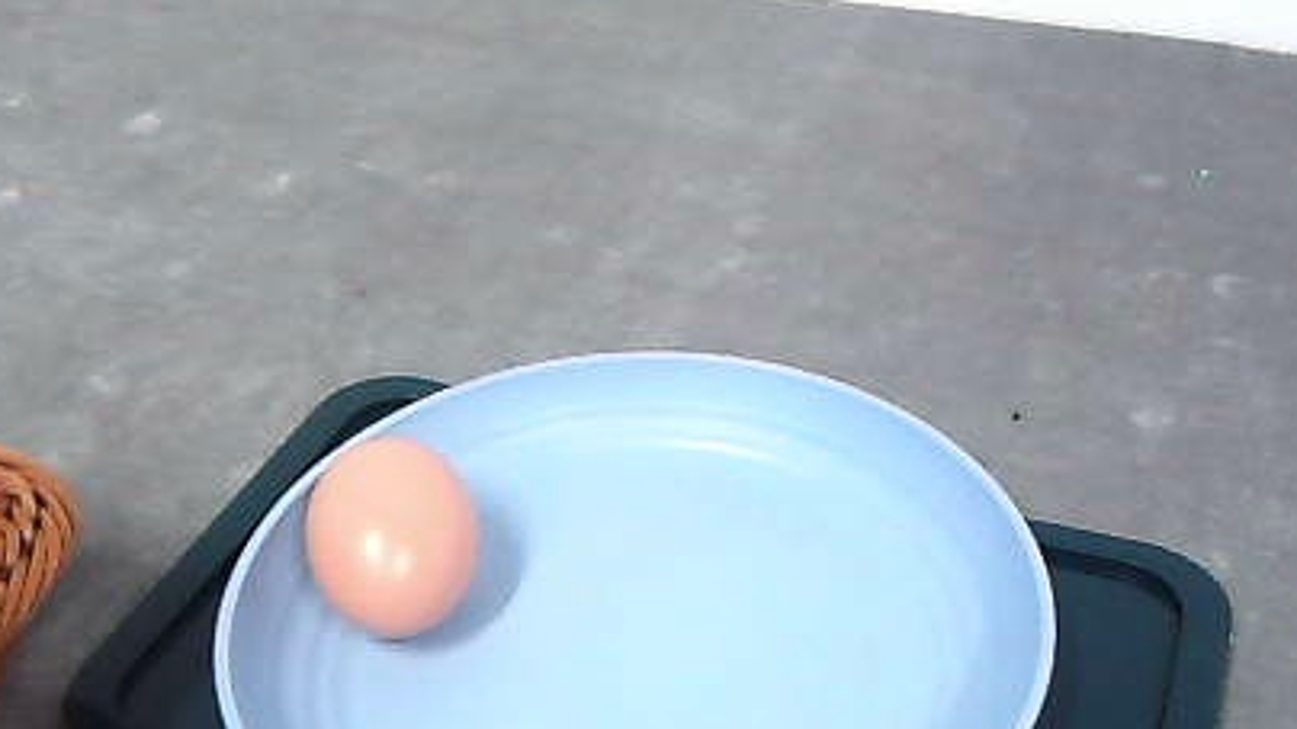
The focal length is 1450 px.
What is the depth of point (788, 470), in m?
0.410
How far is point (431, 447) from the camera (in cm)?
37.5
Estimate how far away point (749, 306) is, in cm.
50.0
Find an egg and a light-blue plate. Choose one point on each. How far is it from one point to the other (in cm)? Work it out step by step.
Egg: at (390, 531), depth ~ 35.1 cm
Light-blue plate: at (739, 659), depth ~ 36.8 cm
Difference in the image plane ~ 9.2 cm
Depth difference = 36.8 - 35.1 = 1.7 cm
Distance = sqrt(difference in the image plane**2 + depth difference**2) = sqrt(9.2**2 + 1.7**2) = 9.4 cm
